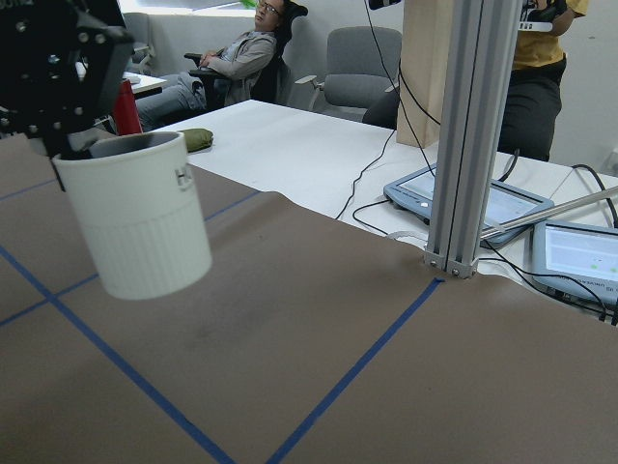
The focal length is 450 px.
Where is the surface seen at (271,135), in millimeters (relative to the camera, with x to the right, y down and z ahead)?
(-121, -305, 1439)

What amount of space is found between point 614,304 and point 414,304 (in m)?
0.331

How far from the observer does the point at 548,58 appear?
1.429 metres

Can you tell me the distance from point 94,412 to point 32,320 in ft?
0.655

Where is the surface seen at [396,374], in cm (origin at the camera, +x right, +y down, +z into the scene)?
(9.4, 15.6, 48.1)

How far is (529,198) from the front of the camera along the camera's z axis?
94.0cm

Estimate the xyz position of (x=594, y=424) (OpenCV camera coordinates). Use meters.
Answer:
(0.271, 0.185, 0.421)

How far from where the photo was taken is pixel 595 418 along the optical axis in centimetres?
42.6

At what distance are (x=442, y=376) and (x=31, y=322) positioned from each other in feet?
1.689

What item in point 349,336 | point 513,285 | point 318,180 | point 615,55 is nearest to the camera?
point 349,336

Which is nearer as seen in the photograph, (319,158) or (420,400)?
(420,400)

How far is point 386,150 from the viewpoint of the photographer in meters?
1.285

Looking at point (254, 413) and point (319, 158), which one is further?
point (319, 158)

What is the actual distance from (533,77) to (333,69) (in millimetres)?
1411

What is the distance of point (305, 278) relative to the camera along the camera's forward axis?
0.630m

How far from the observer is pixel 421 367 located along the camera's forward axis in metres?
0.487

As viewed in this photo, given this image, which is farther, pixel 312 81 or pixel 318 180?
pixel 312 81

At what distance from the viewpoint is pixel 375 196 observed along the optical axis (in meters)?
1.050

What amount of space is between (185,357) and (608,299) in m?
0.609

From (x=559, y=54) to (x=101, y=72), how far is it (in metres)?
1.570

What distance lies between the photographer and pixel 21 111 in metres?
0.287

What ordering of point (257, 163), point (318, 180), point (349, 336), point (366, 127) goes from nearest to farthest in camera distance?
point (349, 336), point (318, 180), point (257, 163), point (366, 127)

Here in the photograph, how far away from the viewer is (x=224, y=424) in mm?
439
